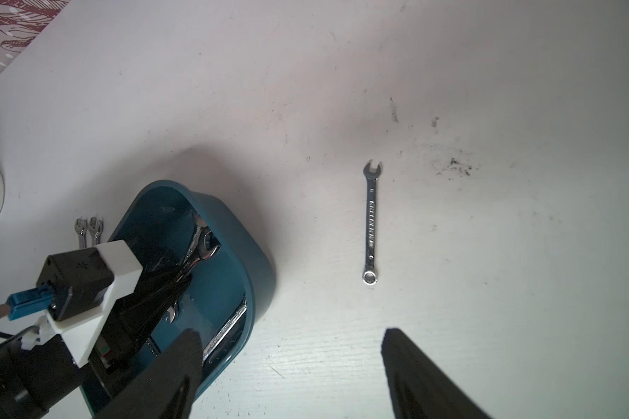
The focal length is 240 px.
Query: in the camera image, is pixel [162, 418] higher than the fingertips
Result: no
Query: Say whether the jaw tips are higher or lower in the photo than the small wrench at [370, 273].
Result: lower
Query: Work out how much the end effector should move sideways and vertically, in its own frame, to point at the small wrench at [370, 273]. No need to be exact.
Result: right 0.07 m, then down 0.06 m
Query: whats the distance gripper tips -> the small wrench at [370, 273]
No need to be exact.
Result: roughly 0.13 m
